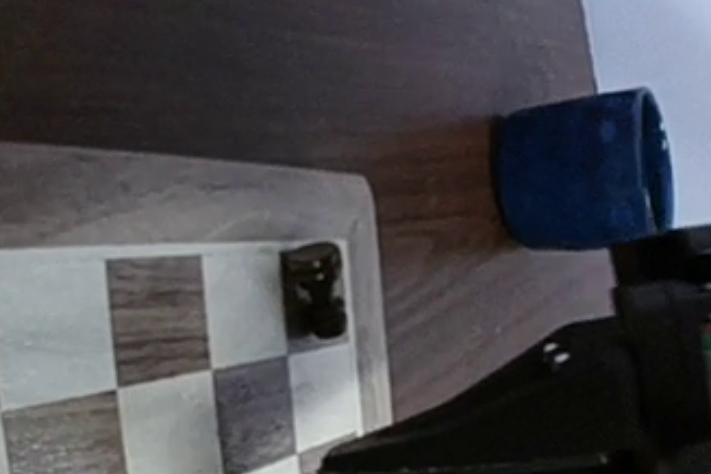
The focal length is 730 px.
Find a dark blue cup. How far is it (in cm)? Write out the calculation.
Pixel: (581, 168)
Opposite edges: (568, 100), (597, 247)
Apparent span = √((597 − 568)² + (247 − 100)²) = 150 px
Actual span ≈ 8.1 cm
Distance = focal length × actual span ÷ apparent span = 730 × 8.1 ÷ 150 = 39.4 cm
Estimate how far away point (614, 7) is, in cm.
60.8
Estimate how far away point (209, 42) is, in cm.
22.3
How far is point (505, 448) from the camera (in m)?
0.150
